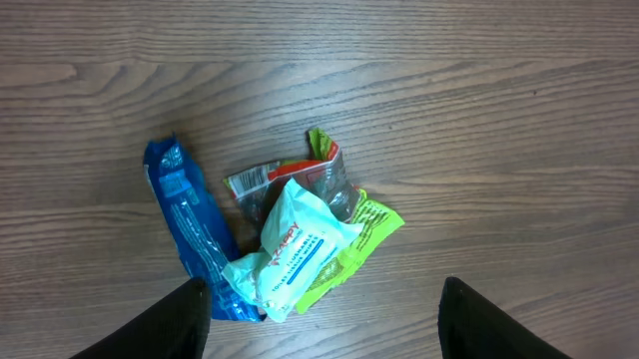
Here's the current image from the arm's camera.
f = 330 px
Euclidean distance, fingertips → the barcode located at (x=250, y=179)?
Options: 0.11 m | 0.42 m | 0.21 m | 0.85 m
Answer: 0.21 m
How much farther forward along the gripper's axis is the blue packet than the fingertips?
Options: 0.16 m | 0.42 m | 0.26 m
Answer: 0.16 m
Is the gripper more to the left than the blue packet is?
Options: No | Yes
Answer: No
